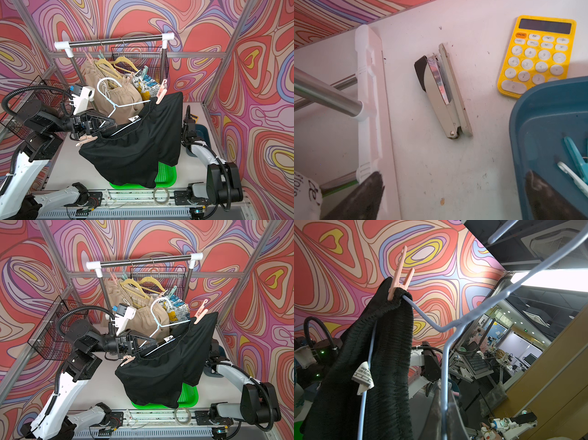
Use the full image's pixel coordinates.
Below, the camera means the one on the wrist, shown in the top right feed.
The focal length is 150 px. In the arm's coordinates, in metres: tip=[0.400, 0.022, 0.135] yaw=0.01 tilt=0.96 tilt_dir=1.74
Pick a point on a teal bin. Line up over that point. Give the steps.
Teal bin: pixel (573, 90)
Going straight down, the gripper lands at: (473, 180)
Offset right in the picture ≈ 0.119 m
Offset up in the picture ≈ 0.083 m
Picture right, in the arm's axes = (cos(yaw), sin(yaw)) = (cos(0.01), sin(0.01)) = (1.000, 0.010)
Picture up, in the arm's axes = (-sin(yaw), cos(yaw)) = (-0.010, 1.000)
Move = offset right · picture right + offset up · picture up = 0.119 · (1.000, 0.010) + 0.083 · (-0.010, 1.000) = (0.118, 0.084) m
Goal = tip + move = (0.400, 0.022) + (0.118, 0.084) = (0.518, 0.106) m
Length of the move = √(0.118² + 0.084²) = 0.145 m
Lined up already (within 0.02 m)? 0.145 ≥ 0.02, so no
